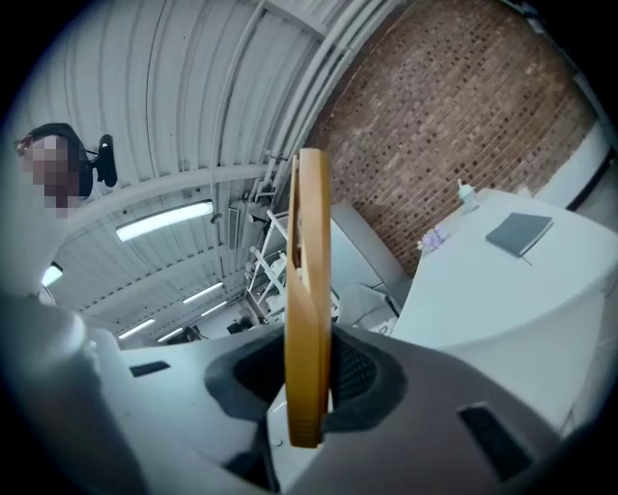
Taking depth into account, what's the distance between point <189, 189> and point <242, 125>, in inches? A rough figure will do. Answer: around 45 inches
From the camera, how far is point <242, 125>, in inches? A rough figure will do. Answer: around 56 inches
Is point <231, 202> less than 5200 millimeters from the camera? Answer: yep
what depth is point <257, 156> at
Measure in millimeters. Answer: around 1967 millimeters
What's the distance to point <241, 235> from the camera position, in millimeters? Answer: around 2967 millimeters
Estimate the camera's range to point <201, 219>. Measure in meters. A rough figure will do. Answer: around 2.24 meters
